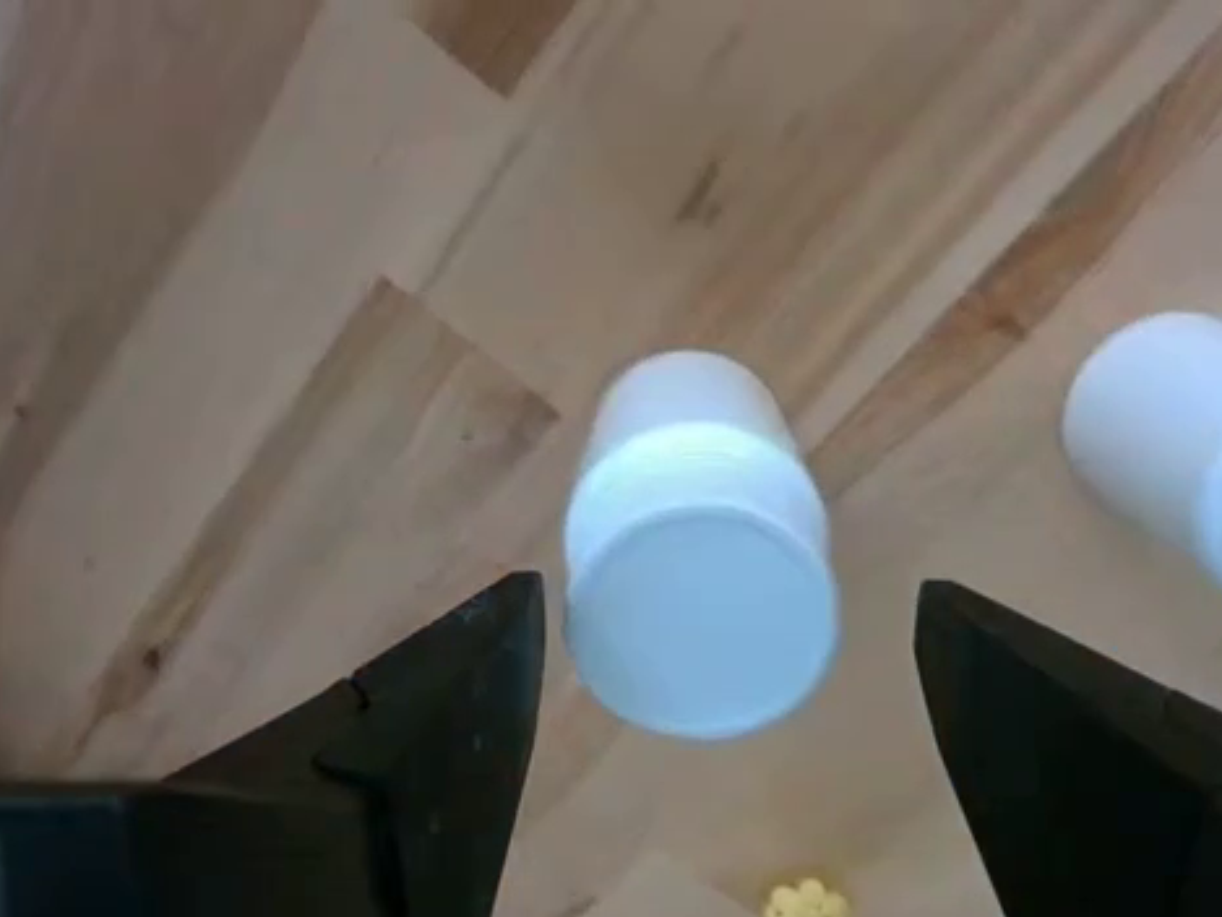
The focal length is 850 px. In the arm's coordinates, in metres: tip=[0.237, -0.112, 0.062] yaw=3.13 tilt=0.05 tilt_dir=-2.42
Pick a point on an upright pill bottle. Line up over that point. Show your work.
Upright pill bottle: at (699, 579)
Where the gripper would land: (743, 623)
Offset right in the image ≈ -0.007 m
Offset up in the image ≈ 0.011 m
Image right, in the arm's axes = (cos(yaw), sin(yaw)) = (cos(3.13), sin(3.13)) = (-1.000, 0.012)
Image up, in the arm's axes = (-sin(yaw), cos(yaw)) = (-0.012, -1.000)
Move = offset right * image right + offset up * image up = -0.007 * (-1.000, 0.012) + 0.011 * (-0.012, -1.000) = (0.007, -0.011) m
Target = tip + move = (0.237, -0.112) + (0.007, -0.011) = (0.244, -0.123) m
Distance to move = sqrt(0.007^2 + (-0.011)^2) = 0.013 m
Lined up already (within 0.02 m)? 0.013 < 0.02, so yes
